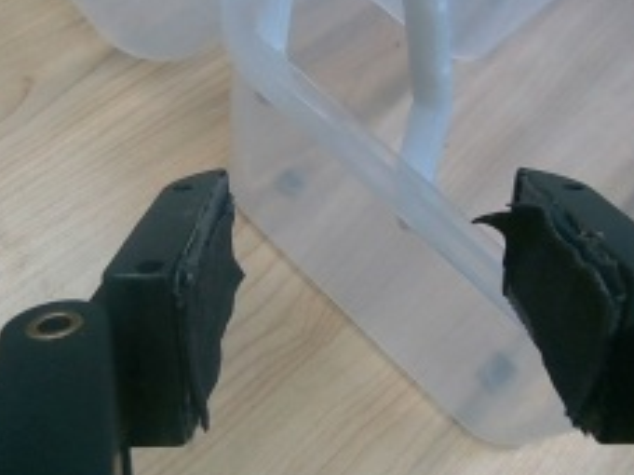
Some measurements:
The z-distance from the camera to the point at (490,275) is 153 millimetres.
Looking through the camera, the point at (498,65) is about 328 millimetres away.
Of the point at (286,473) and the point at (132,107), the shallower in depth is the point at (286,473).
